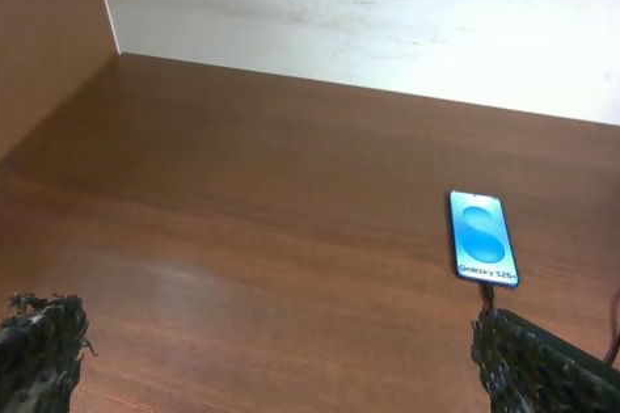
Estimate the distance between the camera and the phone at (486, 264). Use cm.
54.2

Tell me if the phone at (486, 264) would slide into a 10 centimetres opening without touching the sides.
Yep.

